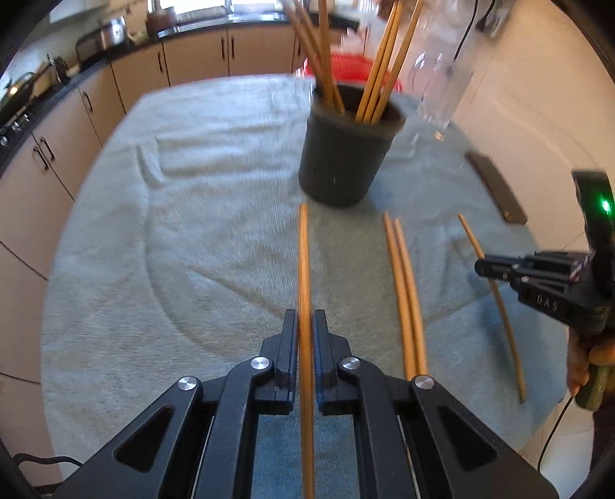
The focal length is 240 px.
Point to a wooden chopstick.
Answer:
[304,261]

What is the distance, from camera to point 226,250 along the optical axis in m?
0.192

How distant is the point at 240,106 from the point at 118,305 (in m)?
0.326

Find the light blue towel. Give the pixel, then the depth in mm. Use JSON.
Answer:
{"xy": [191, 230], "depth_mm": 196}

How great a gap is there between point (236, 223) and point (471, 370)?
260 millimetres

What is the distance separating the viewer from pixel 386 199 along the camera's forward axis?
24.6 centimetres

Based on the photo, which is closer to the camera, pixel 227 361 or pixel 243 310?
pixel 227 361

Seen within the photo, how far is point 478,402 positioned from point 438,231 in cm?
19.0

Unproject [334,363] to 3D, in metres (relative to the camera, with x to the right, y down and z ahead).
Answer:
(0.011, 0.040, 0.080)

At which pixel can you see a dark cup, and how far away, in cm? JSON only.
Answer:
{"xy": [341, 161], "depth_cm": 17.9}

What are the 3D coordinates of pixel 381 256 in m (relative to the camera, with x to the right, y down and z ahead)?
(0.069, 0.001, 0.209)

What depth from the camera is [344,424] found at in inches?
5.39

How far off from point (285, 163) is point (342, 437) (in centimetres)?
26.7

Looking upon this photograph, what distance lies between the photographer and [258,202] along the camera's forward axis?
0.220 metres

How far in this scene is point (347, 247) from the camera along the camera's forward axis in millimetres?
209

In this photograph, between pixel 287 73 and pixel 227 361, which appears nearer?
pixel 227 361

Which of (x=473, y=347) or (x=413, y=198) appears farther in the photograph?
(x=413, y=198)

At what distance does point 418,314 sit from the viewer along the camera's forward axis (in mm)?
178

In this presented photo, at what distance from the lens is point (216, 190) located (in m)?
0.221

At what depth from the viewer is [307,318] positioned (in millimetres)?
120
